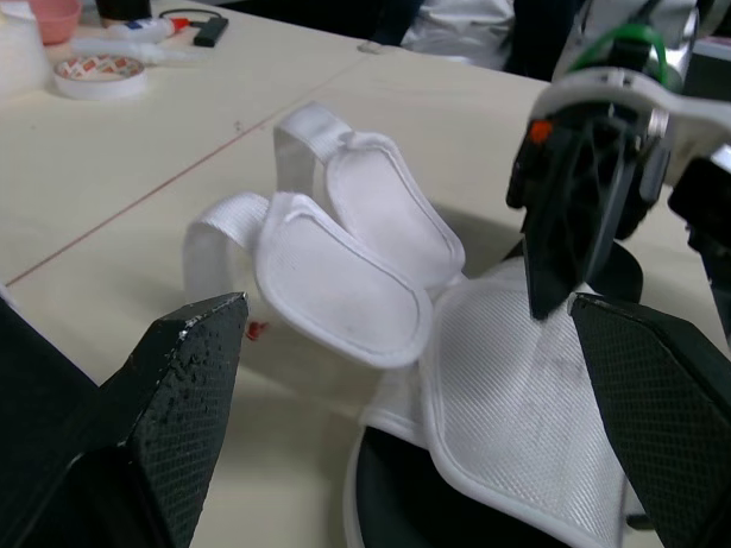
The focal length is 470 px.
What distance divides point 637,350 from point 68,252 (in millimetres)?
288

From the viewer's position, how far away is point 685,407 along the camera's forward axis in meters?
0.065

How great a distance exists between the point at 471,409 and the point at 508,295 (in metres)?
0.047

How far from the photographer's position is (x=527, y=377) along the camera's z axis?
0.157 metres

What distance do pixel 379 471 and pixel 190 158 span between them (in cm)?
29.0

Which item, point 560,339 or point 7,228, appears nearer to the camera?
point 560,339

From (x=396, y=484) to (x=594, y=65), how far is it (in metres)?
0.194

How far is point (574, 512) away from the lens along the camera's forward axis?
13.6cm

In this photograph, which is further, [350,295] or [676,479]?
[350,295]

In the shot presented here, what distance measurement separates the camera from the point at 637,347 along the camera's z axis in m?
0.077

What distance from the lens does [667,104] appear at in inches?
7.29

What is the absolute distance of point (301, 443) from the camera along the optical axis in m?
0.193

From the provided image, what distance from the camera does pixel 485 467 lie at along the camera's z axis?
144 millimetres

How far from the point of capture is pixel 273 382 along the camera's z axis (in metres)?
0.216

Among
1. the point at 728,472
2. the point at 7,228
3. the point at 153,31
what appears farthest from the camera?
the point at 153,31

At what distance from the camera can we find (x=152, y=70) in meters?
0.501

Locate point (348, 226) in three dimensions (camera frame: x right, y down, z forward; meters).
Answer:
(-0.007, -0.021, 0.202)

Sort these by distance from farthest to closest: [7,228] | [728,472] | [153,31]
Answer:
[153,31] → [7,228] → [728,472]

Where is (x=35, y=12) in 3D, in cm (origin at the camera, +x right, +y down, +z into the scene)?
(-38.1, -30.1, 53.4)

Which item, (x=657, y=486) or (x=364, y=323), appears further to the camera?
(x=364, y=323)

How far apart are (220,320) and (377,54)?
62.5cm

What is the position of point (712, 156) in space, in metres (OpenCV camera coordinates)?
(0.140, -0.048, 0.187)

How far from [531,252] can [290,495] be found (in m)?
0.125
